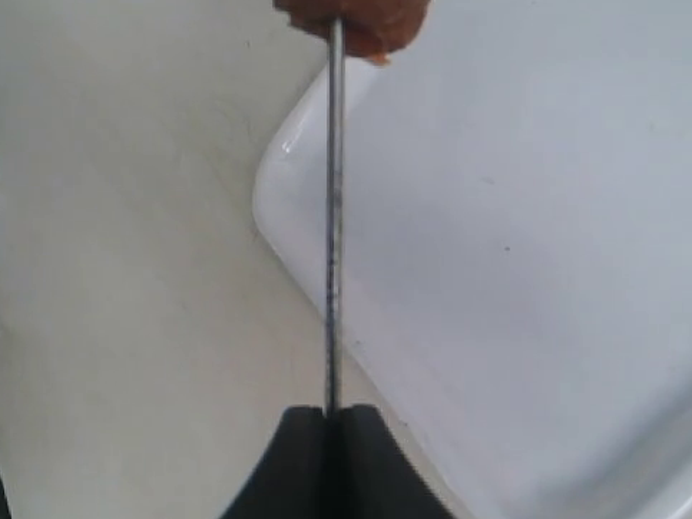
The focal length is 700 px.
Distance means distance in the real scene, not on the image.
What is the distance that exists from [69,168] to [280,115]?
0.18 meters

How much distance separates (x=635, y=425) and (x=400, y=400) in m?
0.07

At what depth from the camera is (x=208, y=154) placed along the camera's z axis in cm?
32.9

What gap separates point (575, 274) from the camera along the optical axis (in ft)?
0.64

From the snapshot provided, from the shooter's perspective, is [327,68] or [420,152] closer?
[420,152]

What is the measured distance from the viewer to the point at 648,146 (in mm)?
193

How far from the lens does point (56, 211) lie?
410 mm

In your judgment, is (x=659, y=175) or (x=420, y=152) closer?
(x=659, y=175)

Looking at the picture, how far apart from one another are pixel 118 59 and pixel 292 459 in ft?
1.25

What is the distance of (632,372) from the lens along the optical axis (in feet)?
0.58

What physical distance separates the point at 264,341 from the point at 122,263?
118 mm

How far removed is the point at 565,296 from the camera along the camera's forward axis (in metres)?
0.19

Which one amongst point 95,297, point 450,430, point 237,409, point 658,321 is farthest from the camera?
point 95,297

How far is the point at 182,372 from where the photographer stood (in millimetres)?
291

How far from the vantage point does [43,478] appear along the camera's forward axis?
1.086 ft

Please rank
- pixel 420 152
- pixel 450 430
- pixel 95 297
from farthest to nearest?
pixel 95 297 → pixel 420 152 → pixel 450 430

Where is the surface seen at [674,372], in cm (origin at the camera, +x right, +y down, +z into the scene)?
(7.8, 2.7, 17.2)

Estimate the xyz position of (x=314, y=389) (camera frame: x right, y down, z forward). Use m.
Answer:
(-0.011, 0.045, 0.243)

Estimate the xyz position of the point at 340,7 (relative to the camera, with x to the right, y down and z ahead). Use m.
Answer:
(-0.001, -0.036, 0.101)

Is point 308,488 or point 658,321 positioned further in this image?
point 658,321

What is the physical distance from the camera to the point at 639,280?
184 mm

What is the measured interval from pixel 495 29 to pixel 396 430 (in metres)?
0.14

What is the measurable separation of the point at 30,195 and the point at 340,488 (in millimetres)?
401
